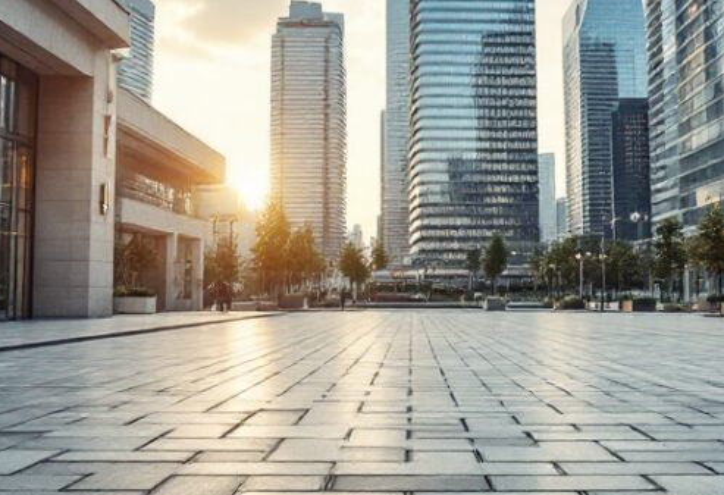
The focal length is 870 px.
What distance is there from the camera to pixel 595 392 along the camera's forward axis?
31.0 ft

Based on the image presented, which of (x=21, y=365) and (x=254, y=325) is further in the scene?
(x=254, y=325)

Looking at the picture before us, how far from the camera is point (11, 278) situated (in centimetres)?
3008

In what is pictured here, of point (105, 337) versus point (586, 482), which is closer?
point (586, 482)

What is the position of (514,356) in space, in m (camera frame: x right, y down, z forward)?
(2.75, 1.91, 15.57)

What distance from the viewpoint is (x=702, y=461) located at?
17.9 feet

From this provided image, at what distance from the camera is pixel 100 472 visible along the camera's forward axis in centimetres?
521

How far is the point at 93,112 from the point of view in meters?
31.9

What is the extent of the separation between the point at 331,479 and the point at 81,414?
355 cm

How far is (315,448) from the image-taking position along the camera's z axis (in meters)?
5.93

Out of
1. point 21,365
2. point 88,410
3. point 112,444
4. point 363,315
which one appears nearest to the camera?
point 112,444

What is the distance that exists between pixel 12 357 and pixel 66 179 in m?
18.2

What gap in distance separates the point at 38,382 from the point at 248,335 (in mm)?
12557

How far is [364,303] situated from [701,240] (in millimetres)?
39758

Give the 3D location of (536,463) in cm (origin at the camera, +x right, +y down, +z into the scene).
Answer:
(109, 133, 545)

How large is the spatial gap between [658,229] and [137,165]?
37936mm

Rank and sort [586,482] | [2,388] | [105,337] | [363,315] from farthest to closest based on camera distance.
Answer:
[363,315] > [105,337] > [2,388] > [586,482]

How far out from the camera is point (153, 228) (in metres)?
48.4

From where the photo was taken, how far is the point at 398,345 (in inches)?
735

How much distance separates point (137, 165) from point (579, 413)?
149ft

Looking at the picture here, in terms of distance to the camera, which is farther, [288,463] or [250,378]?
[250,378]

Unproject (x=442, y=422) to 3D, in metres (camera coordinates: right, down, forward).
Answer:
(0.67, 1.41, 7.17)

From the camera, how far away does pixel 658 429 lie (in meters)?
6.79
